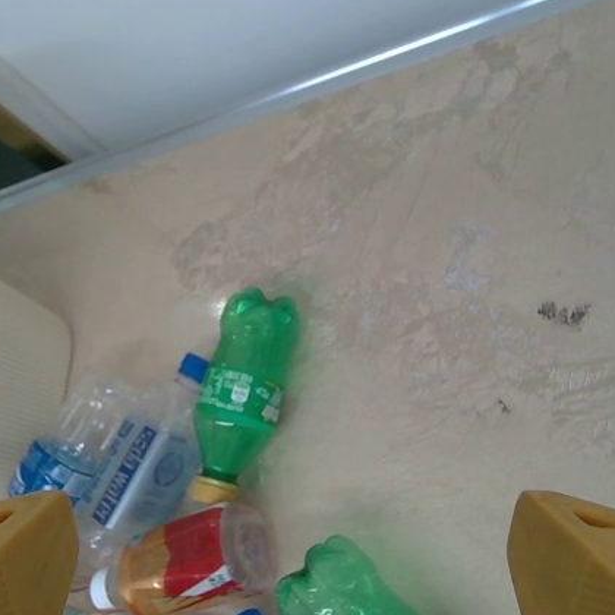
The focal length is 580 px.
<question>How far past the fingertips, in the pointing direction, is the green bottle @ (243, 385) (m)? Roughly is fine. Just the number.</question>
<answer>0.27</answer>
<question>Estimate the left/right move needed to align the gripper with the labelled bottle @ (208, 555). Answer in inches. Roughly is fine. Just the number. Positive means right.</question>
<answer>-2</answer>
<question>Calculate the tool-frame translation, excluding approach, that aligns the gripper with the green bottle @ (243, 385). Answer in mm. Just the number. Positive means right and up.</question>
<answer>-35, -159</answer>
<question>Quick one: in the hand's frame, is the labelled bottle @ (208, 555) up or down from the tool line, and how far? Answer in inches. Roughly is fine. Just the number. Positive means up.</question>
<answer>-9</answer>
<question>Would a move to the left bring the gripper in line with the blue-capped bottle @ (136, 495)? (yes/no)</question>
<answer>yes</answer>
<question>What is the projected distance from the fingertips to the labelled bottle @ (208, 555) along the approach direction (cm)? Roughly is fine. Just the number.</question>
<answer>19</answer>
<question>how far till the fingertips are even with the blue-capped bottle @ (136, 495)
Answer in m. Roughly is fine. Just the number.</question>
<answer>0.24</answer>
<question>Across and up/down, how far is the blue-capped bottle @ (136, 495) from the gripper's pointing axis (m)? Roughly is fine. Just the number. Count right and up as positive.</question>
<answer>-0.11, -0.24</answer>
